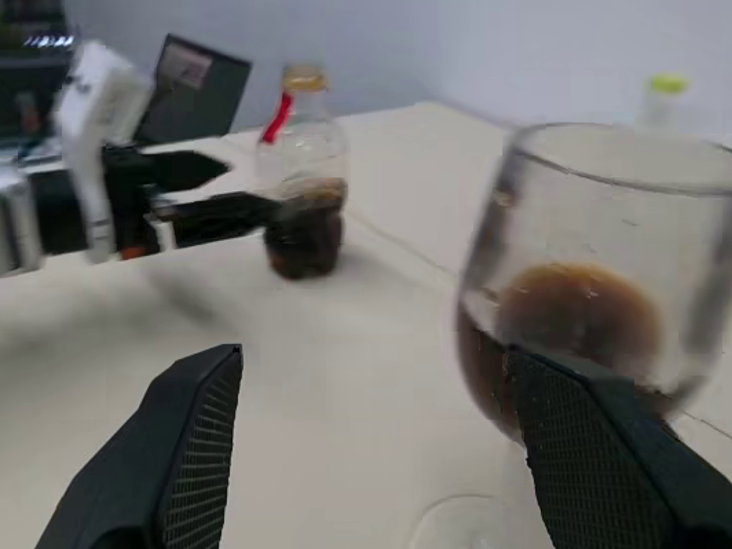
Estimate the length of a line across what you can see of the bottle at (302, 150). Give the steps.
Actual size ≈ 14.9 cm
Edge pixels: (302, 65), (302, 277)
Apparent size = 277 − 65 = 212 px
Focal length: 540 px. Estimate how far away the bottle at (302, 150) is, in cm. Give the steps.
Depth = focal length × actual size ÷ apparent size = 540 × 14.9 ÷ 212 = 38.0 cm
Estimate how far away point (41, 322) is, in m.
0.348
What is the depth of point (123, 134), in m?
0.285
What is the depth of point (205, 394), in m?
0.076
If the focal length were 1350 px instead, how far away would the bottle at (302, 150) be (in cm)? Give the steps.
Depth = focal length × actual size ÷ apparent size = 1350 × 14.9 ÷ 212 = 94.9 cm
